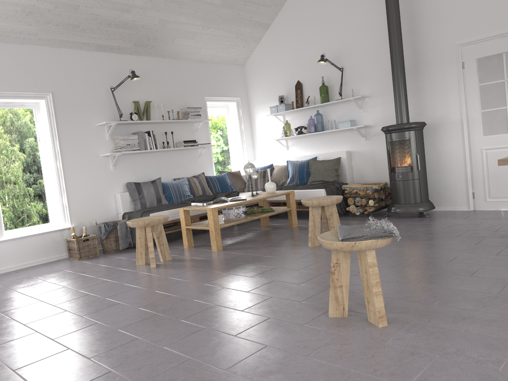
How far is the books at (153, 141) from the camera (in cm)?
632.5
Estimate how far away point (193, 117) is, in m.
6.877
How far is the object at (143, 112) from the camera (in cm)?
636.2
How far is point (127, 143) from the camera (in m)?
6.093
